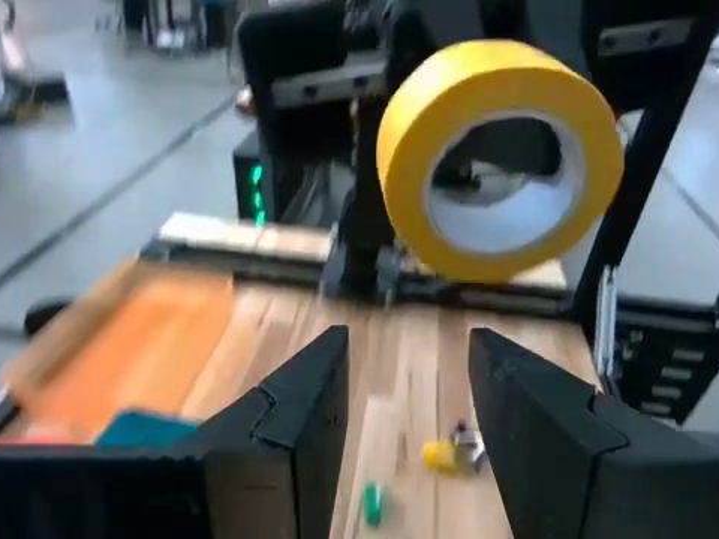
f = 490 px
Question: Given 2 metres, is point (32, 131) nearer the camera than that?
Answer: no

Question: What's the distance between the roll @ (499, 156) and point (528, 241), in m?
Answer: 0.04 metres

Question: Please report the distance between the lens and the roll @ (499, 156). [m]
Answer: I'd estimate 0.16 metres.

